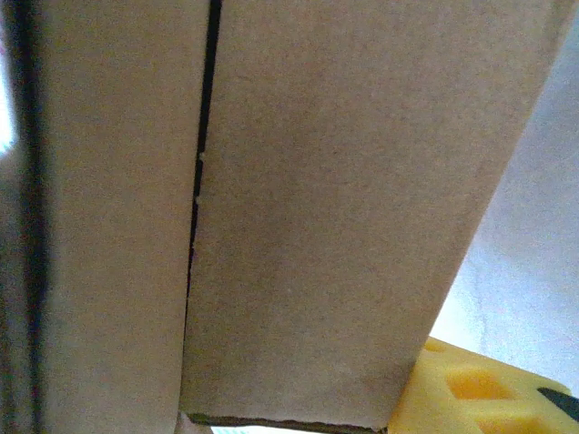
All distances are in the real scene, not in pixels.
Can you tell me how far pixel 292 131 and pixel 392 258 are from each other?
0.091 feet

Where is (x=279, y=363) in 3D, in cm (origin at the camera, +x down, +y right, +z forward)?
(2.9, -0.2, 6.9)

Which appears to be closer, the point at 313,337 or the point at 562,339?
the point at 313,337

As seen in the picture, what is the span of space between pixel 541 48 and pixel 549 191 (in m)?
0.11

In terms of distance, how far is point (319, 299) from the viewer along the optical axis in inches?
2.55

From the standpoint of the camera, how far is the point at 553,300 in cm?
12.5

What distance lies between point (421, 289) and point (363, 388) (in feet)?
0.07

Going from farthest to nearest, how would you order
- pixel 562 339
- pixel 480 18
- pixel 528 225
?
pixel 528 225, pixel 562 339, pixel 480 18

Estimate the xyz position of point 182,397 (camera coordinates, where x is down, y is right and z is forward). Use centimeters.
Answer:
(3.7, -2.2, 7.2)

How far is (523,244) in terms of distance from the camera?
141 millimetres

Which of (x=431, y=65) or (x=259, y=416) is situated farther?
(x=259, y=416)

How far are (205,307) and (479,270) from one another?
13.8 centimetres

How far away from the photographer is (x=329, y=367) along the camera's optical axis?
7.0 centimetres

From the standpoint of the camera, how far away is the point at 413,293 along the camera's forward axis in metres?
0.06

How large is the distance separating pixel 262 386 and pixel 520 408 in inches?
1.76

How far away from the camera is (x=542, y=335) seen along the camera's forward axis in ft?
0.41

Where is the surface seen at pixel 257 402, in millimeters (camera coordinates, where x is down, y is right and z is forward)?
(38, -7, 73)

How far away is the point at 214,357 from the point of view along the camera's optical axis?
2.71 inches

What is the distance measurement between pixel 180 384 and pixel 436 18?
0.08m

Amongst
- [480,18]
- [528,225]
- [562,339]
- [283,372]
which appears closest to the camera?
[480,18]

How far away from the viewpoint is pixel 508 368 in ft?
0.23

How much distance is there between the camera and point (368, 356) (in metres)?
0.07

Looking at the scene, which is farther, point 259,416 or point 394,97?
point 259,416
